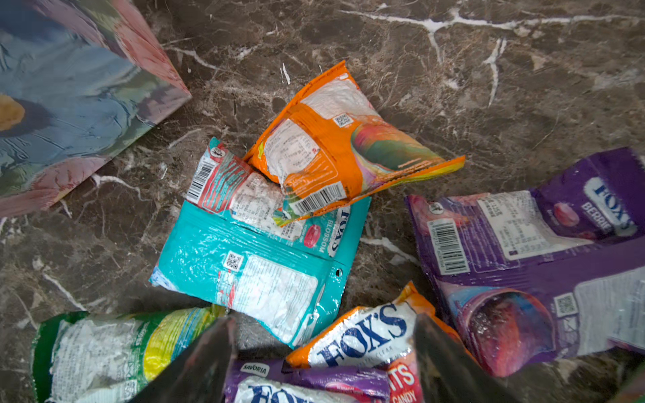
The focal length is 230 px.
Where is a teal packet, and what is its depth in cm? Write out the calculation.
Location: (258, 267)
Opposite edges: (181, 210), (346, 279)
Size in the image = sqrt((346 - 181)**2 + (279 - 210)**2) = 179 px
True size ~ 14.6 cm
Distance = focal length * true size / size in the image = 230 * 14.6 / 179 = 18.8 cm
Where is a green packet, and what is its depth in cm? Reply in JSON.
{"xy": [97, 356], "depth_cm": 17.5}
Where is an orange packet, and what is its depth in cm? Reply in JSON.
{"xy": [334, 154], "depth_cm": 14.4}
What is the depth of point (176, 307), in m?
0.217
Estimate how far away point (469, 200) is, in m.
0.168
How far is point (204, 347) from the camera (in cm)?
7.6
